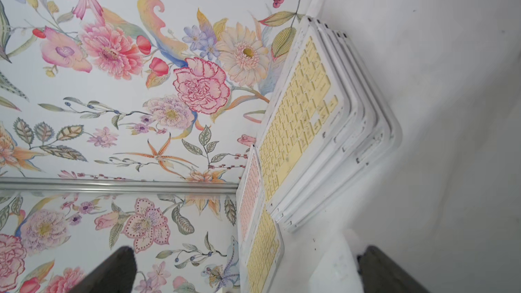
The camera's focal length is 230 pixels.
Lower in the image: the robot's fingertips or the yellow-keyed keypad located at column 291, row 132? the robot's fingertips
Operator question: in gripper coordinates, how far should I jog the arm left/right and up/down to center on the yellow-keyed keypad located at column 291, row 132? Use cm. right 5.8 cm, then down 5.3 cm
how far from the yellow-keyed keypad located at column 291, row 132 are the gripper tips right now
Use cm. 22.5 cm
